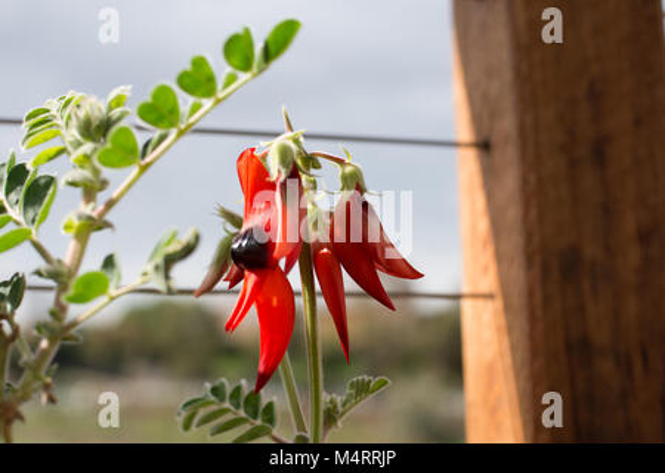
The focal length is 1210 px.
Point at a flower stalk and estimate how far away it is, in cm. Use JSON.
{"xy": [312, 346], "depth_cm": 42.0}
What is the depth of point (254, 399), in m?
0.468
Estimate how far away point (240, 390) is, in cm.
47.0
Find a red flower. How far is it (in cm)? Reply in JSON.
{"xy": [263, 263], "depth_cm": 41.1}
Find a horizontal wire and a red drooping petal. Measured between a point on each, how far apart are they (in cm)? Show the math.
Horizontal wire: pixel (297, 293), depth: about 61.1 cm
Red drooping petal: pixel (274, 321), depth: about 41.8 cm
Difference across the image: about 0.3 cm
Depth difference = 61.1 - 41.8 = 19.3 cm
Total distance = sqrt(difference across the image^2 + depth difference^2) = sqrt(0.3^2 + 19.3^2) = 19.3 cm
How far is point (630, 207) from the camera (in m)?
0.631
